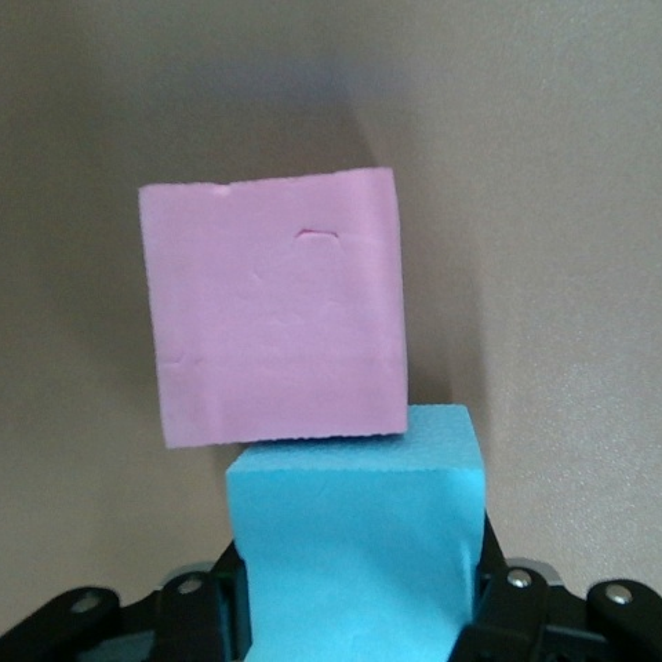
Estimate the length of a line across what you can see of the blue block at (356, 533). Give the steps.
Physical span ≈ 5.5 cm
Endpoints: (233, 533), (482, 533)
Span in pixels = 482 − 233 = 249 px
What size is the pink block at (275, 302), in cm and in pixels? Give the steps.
Physical span ≈ 6.1 cm
Endpoints: (266, 179), (286, 437)
Span in pixels = √((286 − 266)² + (437 − 179)²) = 259 px
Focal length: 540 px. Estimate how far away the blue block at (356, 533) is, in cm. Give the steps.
Depth = focal length × physical span ÷ span in pixels = 540 × 5.5 ÷ 249 = 11.9 cm
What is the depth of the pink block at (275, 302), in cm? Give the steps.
Depth = focal length × physical span ÷ span in pixels = 540 × 6.1 ÷ 259 = 12.7 cm
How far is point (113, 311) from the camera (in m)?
0.188
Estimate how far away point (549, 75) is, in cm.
17.2
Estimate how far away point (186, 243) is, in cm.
12.4
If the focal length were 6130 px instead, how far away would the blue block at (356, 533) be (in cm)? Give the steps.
Depth = focal length × physical span ÷ span in pixels = 6130 × 5.5 ÷ 249 = 135.4 cm
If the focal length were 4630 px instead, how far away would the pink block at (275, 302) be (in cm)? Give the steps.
Depth = focal length × physical span ÷ span in pixels = 4630 × 6.1 ÷ 259 = 109.0 cm
